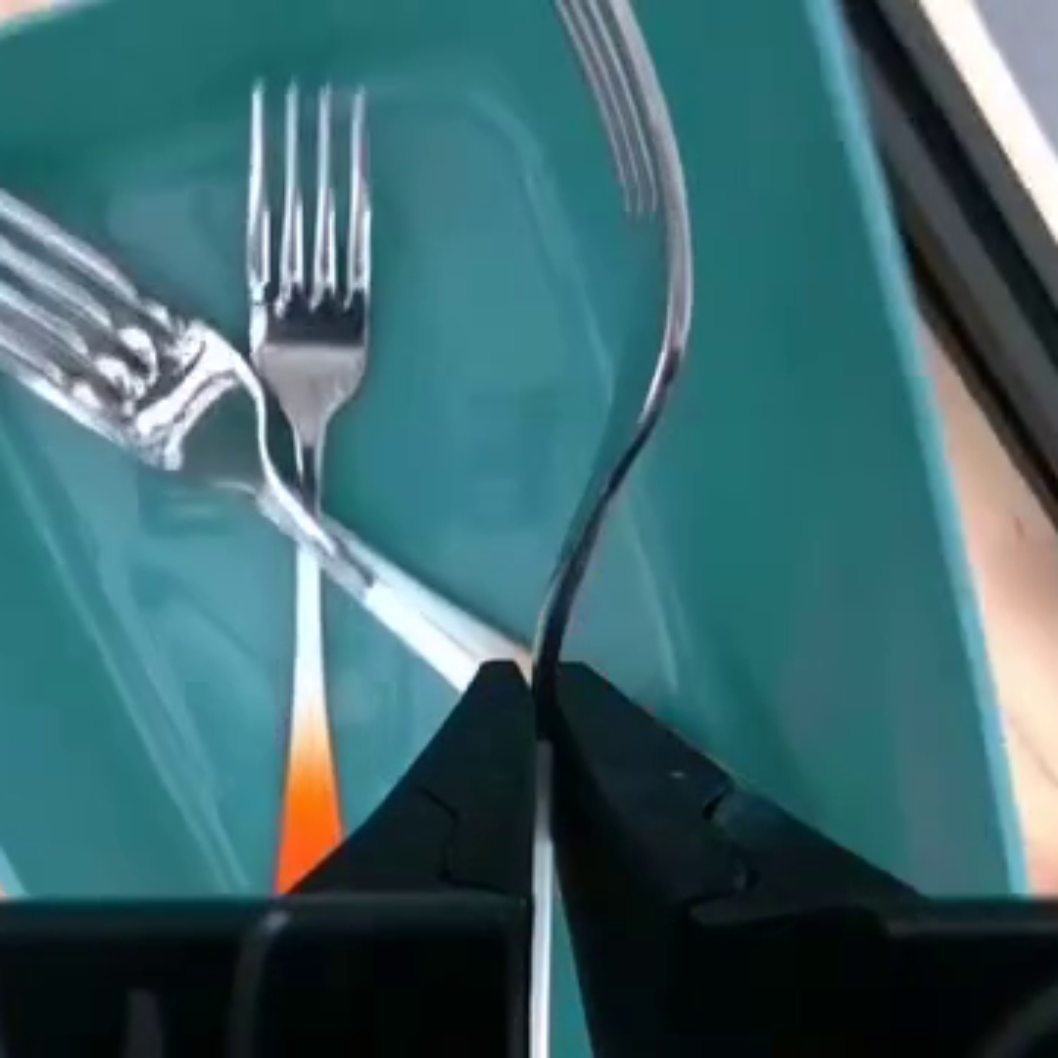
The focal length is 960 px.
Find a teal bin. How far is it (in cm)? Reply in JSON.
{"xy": [66, 589], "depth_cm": 18.0}
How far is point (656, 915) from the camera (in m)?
0.069
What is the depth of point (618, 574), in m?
0.198
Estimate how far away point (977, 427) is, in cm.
20.5
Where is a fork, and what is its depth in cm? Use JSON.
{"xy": [33, 304], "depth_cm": 16.1}
